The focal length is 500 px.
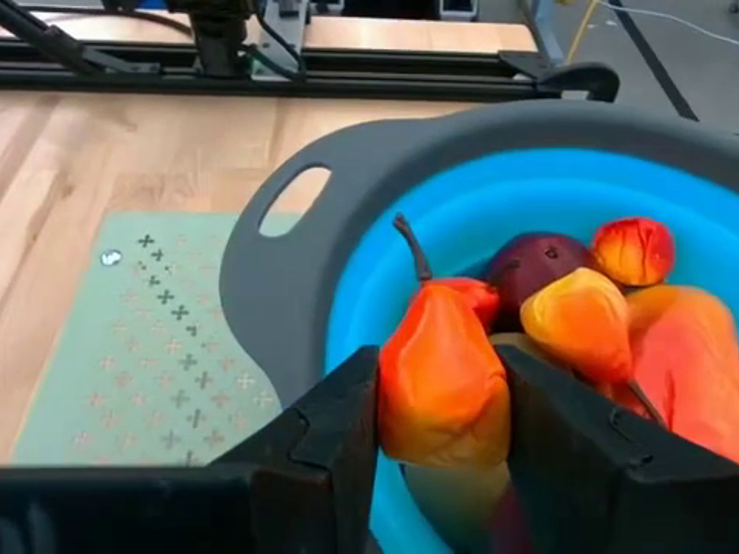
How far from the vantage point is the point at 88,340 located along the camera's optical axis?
0.209 m

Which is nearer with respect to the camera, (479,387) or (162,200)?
(479,387)

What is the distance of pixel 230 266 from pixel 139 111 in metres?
0.491

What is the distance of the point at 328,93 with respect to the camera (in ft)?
1.860

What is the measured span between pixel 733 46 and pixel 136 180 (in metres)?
2.941

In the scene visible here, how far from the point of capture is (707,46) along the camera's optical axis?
235.8cm

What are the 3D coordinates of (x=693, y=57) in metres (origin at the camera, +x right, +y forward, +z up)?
(1.537, 2.297, 1.040)

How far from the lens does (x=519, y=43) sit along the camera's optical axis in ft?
2.138

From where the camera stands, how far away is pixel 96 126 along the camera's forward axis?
0.524m

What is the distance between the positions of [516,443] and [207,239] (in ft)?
0.633

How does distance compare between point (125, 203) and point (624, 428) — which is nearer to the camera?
point (624, 428)

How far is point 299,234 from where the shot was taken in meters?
0.141

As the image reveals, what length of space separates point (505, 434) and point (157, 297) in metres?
0.180

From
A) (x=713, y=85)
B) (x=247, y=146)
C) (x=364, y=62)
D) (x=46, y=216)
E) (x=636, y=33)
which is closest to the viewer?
(x=46, y=216)

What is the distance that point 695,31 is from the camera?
2.449 meters

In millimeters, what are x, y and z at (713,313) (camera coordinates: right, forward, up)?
(118, 165, -12)

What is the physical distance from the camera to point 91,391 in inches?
7.70
